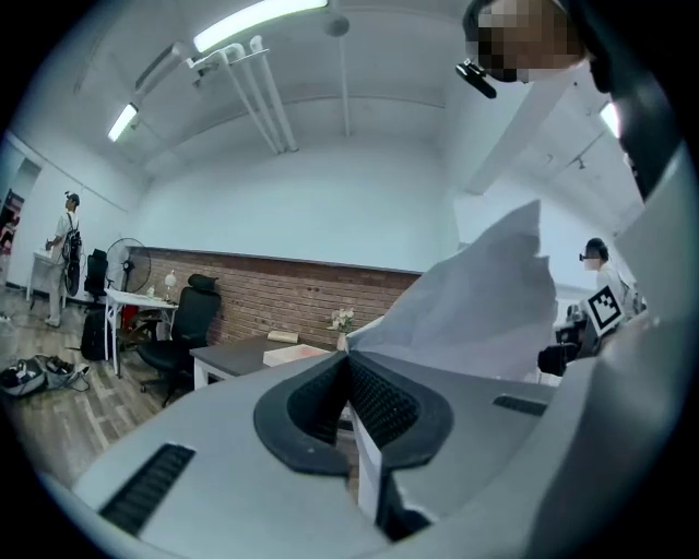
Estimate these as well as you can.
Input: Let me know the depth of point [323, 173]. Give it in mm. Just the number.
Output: 1536
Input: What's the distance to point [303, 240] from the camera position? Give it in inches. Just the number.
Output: 54.5
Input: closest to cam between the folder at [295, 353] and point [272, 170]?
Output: folder at [295, 353]
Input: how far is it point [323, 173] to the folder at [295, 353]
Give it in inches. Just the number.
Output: 65.2
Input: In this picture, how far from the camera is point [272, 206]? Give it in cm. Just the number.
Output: 148.4
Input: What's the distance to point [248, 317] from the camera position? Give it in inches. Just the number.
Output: 55.4
